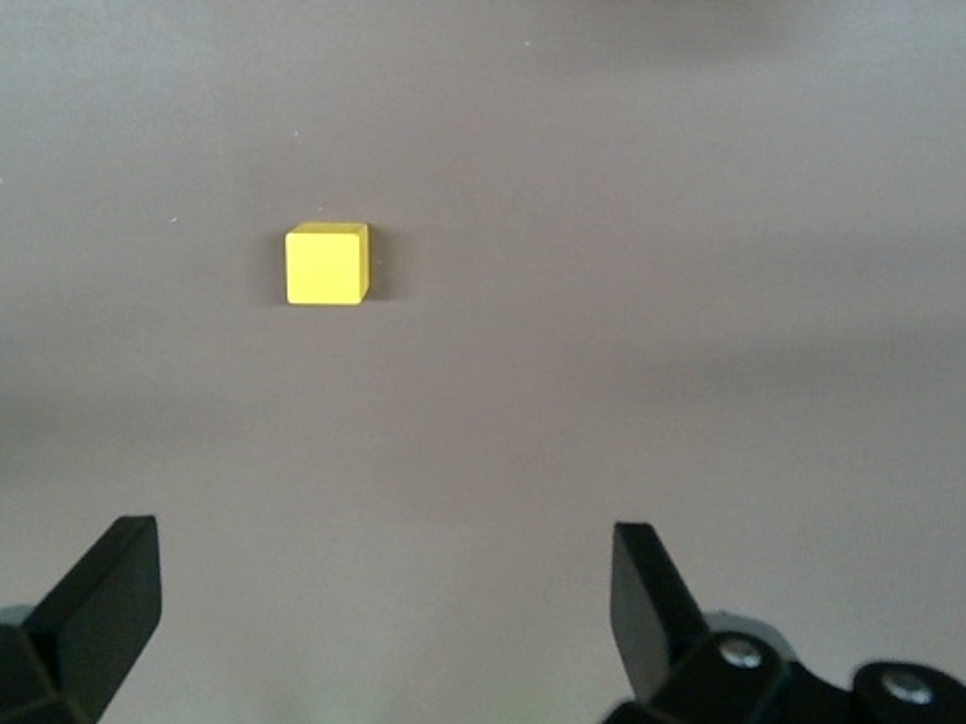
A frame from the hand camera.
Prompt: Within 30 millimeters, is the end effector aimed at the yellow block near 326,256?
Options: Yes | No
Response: No

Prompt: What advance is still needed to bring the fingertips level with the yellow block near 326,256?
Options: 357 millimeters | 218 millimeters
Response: 357 millimeters

